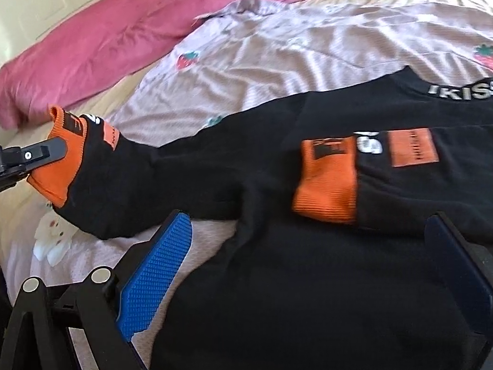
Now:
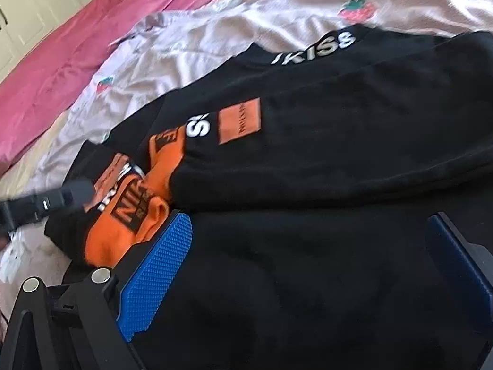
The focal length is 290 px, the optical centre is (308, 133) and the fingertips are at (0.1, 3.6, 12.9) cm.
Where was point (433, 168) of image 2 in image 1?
out of view
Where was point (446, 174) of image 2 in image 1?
out of view
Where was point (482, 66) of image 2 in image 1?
out of view
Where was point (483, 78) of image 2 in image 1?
out of view
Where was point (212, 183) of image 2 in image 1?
[409, 209]
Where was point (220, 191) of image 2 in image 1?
[418, 219]
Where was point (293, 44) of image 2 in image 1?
[439, 77]
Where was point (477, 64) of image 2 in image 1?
out of view
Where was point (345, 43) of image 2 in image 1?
out of view
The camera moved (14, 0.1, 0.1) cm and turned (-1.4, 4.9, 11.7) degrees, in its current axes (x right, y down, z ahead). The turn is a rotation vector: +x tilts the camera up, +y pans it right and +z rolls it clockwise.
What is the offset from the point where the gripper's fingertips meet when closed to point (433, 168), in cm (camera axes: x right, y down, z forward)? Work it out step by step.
In image 1: out of view, so can't triangulate
Depth ≈ 17.2 cm
Right of the camera ≈ 8.0 cm
Down from the camera ≈ 2.2 cm
From the fingertips = (right, down, depth) - fingertips = (8.0, 2.2, 17.2) - (0.1, 3.6, 12.9) = (7.9, -1.4, 4.3) cm
Is that point where the fingertips would close? no
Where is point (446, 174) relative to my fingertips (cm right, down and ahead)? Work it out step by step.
In image 1: out of view, so can't triangulate
Depth ≈ 16.5 cm
Right of the camera ≈ 8.6 cm
Down from the camera ≈ 2.5 cm
From the fingertips = (right, down, depth) - fingertips = (8.6, 2.5, 16.5) - (0.1, 3.6, 12.9) = (8.5, -1.1, 3.6) cm
Is that point where the fingertips would close? no
